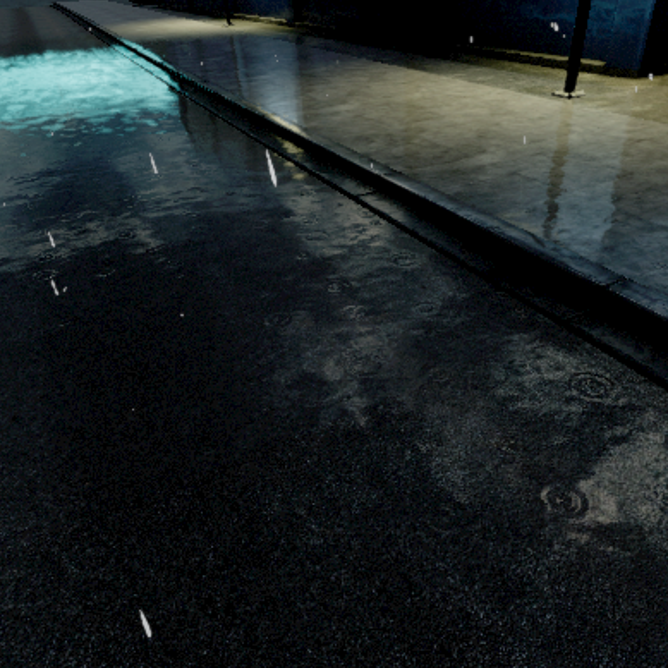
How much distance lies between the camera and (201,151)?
10.1 m

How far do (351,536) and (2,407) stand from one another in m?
2.98

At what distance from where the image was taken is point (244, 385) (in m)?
4.39

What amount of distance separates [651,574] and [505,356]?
199cm

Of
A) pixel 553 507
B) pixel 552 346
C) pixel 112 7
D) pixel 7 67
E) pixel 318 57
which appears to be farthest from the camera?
pixel 112 7

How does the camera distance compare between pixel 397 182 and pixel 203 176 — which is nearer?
pixel 397 182

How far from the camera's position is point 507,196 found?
22.2 feet

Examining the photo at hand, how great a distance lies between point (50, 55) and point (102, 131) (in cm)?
1555

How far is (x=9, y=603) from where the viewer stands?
296 cm

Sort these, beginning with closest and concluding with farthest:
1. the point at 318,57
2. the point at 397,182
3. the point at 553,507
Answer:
the point at 553,507 → the point at 397,182 → the point at 318,57

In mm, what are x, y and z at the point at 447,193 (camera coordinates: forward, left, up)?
(6981, -1453, 1793)

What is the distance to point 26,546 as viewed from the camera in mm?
3255

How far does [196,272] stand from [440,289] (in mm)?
2659

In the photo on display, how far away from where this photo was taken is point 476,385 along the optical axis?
13.9 ft

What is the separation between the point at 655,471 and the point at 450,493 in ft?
4.32

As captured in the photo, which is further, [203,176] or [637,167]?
[203,176]

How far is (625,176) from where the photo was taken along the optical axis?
7176mm

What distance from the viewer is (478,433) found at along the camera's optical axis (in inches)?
150

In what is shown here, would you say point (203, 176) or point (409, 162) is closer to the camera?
point (409, 162)

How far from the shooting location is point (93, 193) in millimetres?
8467

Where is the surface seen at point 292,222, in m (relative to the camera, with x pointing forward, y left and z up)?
(7.13, 0.52, 1.45)

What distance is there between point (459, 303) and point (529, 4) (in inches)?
578

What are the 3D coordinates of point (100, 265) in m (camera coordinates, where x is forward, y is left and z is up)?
(6.36, 2.68, 0.79)
